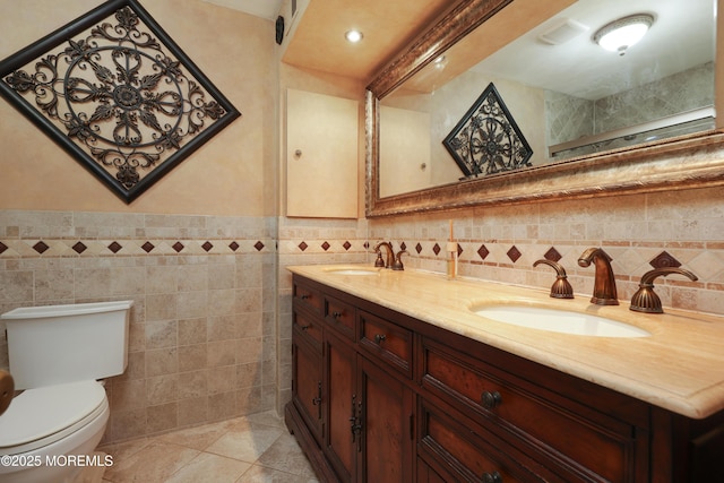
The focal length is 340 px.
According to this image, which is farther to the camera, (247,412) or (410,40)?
(247,412)

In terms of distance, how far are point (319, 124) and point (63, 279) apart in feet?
5.47

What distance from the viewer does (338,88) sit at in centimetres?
228

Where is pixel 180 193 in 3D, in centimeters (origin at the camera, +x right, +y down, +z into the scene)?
(-109, -28, 201)

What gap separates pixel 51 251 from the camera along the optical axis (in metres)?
1.75

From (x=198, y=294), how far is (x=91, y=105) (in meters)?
1.18

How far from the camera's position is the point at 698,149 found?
2.70 feet

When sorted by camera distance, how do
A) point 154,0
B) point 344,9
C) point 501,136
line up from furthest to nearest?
point 154,0
point 344,9
point 501,136

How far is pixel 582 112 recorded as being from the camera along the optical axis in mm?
1094

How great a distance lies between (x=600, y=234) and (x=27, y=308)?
2503 millimetres

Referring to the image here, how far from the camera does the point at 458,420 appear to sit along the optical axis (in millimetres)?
758

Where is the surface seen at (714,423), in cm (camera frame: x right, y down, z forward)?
(49, 25, 47)

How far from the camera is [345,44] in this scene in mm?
1908

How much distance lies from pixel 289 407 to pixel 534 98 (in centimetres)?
202

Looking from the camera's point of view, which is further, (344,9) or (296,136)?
(296,136)

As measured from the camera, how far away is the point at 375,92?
2.21m

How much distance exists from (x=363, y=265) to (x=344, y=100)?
1.12m

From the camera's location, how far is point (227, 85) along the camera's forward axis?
2.12 metres

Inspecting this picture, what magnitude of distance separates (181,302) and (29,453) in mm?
964

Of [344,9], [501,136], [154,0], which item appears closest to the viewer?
[501,136]

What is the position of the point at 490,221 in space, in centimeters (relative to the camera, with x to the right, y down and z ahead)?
(55, -9, 144)

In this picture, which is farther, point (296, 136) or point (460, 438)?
point (296, 136)

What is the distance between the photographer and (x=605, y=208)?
1.03m
